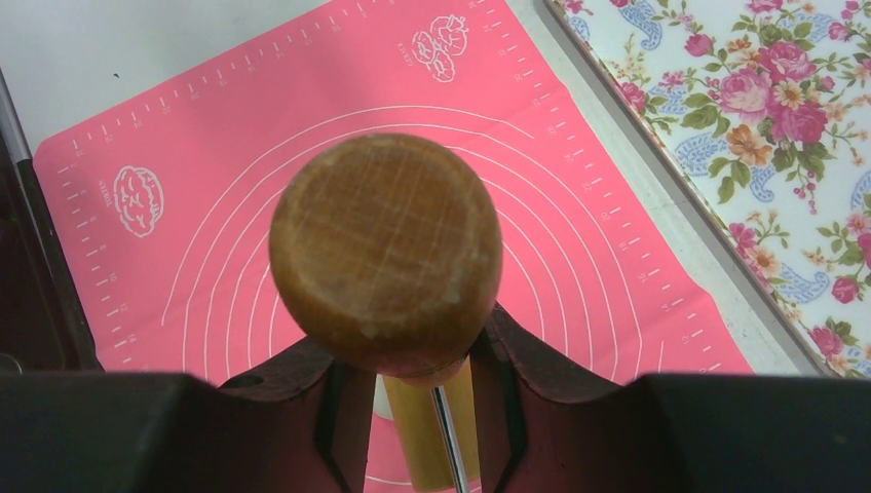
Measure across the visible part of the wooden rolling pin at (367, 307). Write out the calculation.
True size ~ 2.9 cm
Edges: (281, 297), (485, 321)
Apparent size = sqrt((485 - 281)**2 + (321 - 297)**2) = 205 px
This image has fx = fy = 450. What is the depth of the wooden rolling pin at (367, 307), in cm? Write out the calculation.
Depth = focal length * true size / apparent size = 450 * 2.9 / 205 = 6.4 cm
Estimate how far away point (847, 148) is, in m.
0.243
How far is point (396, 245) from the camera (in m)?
0.061
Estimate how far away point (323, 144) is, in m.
0.262
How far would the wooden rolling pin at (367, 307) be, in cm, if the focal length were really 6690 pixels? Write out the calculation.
Depth = focal length * true size / apparent size = 6690 * 2.9 / 205 = 94.6 cm
